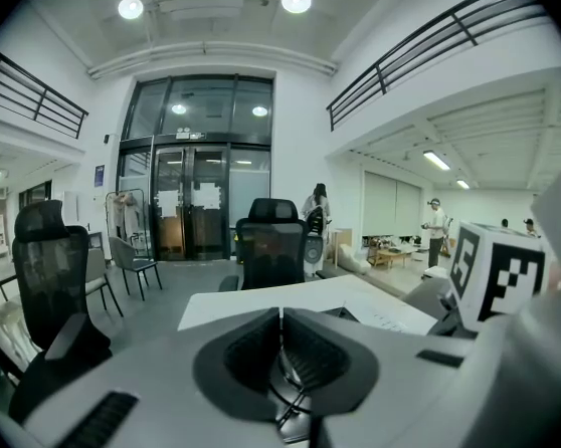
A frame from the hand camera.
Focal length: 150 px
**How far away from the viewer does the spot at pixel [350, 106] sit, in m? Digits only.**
2.584

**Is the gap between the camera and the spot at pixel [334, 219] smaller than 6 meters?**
Yes

